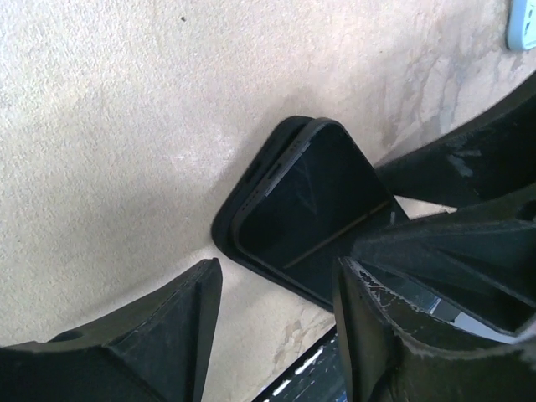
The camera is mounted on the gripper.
Q: For the light blue case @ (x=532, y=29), what's the left/right correction for the gripper? Report lengths in inches. A rough figure will do.
A: 8 inches right.
Q: Going 20 inches along the direction the fingers point: short of the light blue case still? (yes/no)
A: No.
